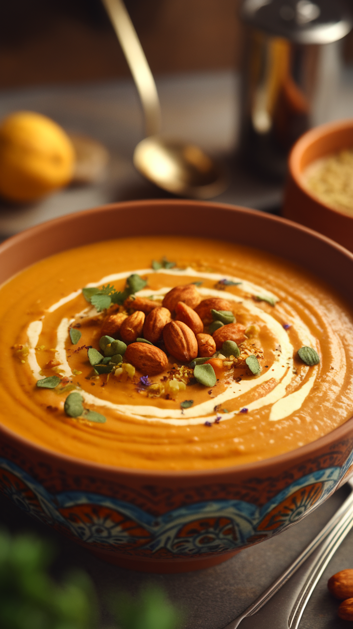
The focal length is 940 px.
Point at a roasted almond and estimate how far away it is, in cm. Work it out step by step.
Position in the image: (147, 358)
Endpoints: (126, 349), (166, 366)
Size in the image = √((166 − 126)² + (366 − 349)²) = 43 px
True size ≈ 1.9 cm
Depth = focal length × true size / size in the image = 940 × 1.9 / 43 = 41.5 cm
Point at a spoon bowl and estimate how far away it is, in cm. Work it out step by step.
Position in the image: (179, 168)
Endpoints: (135, 149), (226, 187)
Size in the image = √((226 − 135)² + (187 − 149)²) = 99 px
True size ≈ 7.2 cm
Depth = focal length × true size / size in the image = 940 × 7.2 / 99 = 68.4 cm
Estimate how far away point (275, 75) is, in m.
0.65
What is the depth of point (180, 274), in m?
0.48
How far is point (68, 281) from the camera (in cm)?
47.0
